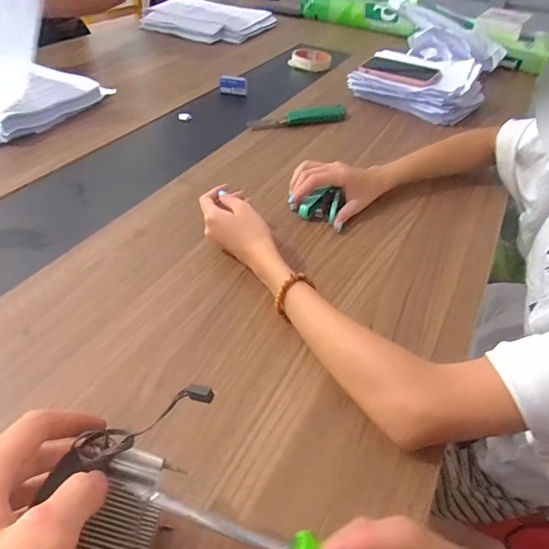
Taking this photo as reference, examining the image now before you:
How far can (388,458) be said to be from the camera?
352mm

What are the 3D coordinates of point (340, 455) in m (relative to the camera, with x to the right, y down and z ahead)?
(0.052, 0.141, 0.355)

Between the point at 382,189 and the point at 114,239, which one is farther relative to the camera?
the point at 382,189

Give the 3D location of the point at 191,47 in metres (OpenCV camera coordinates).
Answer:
(-0.228, -0.626, 1.253)

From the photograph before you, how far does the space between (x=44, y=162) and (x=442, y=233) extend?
569 millimetres

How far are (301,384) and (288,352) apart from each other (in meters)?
0.037

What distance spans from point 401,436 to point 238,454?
4.93 inches

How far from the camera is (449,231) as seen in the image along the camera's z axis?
0.607m

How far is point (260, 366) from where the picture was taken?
1.359 feet

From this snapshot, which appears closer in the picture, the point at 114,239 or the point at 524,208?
the point at 114,239

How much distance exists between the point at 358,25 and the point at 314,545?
1.602m

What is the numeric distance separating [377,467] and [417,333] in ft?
0.531

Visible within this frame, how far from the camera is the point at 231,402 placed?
0.386 meters

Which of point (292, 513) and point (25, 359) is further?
point (25, 359)

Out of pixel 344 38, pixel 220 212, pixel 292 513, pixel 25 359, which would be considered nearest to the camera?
pixel 292 513

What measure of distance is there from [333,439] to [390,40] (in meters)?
1.359

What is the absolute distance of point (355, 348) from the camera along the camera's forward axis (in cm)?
38.3

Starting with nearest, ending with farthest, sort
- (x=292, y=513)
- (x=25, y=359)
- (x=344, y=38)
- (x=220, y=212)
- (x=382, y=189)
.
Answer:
(x=292, y=513)
(x=25, y=359)
(x=220, y=212)
(x=382, y=189)
(x=344, y=38)

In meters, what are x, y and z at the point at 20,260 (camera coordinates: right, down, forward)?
(-0.276, -0.015, 0.493)

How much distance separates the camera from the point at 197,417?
37.1 centimetres

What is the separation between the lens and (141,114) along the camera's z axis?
0.829m

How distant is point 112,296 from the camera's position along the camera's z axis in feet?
1.518

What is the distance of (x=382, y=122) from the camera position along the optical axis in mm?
936
